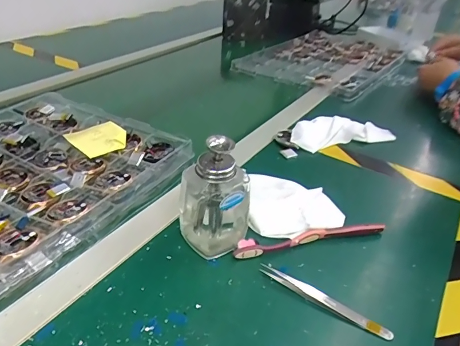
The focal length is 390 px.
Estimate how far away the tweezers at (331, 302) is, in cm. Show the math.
Opposite edges: (261, 268), (393, 336)
Real size across the view: about 13.8 cm
Apparent size = sqrt((393 - 261)^2 + (336 - 268)^2) = 148 px
Distance = focal length * real size / apparent size = 390 * 13.8 / 148 = 36.4 cm
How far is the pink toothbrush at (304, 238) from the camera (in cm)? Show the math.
Opposite edges: (233, 251), (384, 228)
Real size across the view: about 16.9 cm
Apparent size = sqrt((384 - 233)^2 + (251 - 228)^2) = 153 px
Distance = focal length * real size / apparent size = 390 * 16.9 / 153 = 43.1 cm
